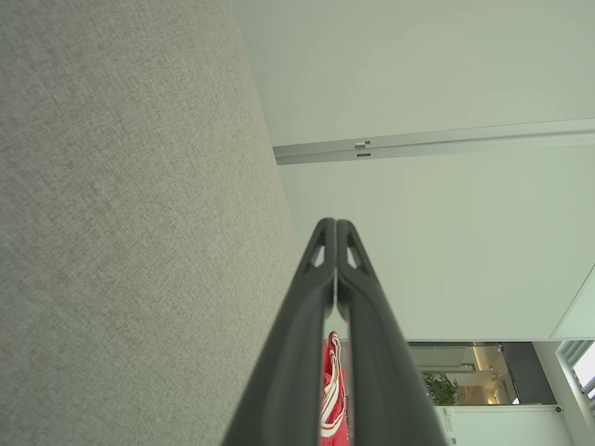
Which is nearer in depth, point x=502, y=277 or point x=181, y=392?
point x=181, y=392
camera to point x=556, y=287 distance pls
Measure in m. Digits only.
0.995
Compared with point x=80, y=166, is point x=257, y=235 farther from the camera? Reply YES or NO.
YES
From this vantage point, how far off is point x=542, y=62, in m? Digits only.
0.542
